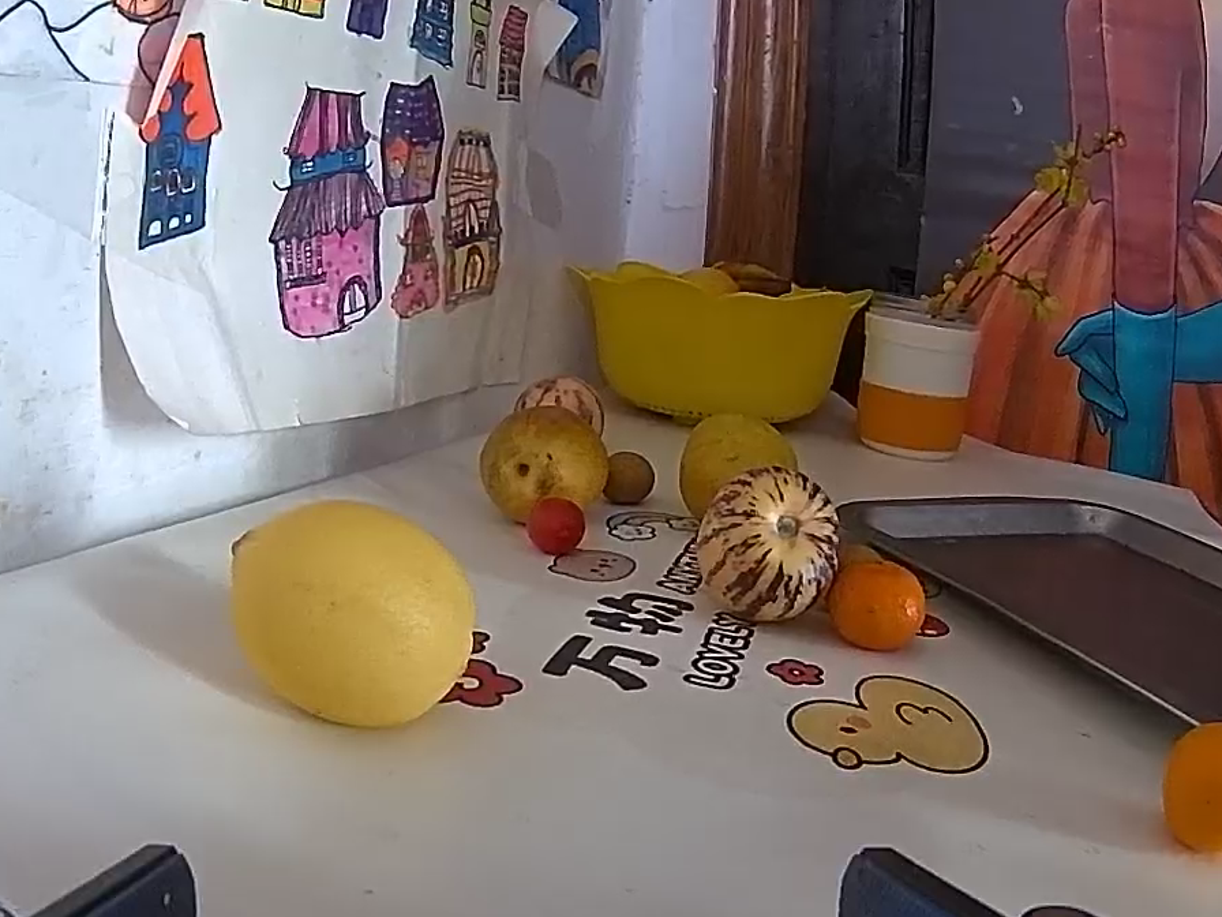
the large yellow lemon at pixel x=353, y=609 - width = 5.9 cm
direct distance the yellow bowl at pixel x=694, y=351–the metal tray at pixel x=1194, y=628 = 36.3 cm
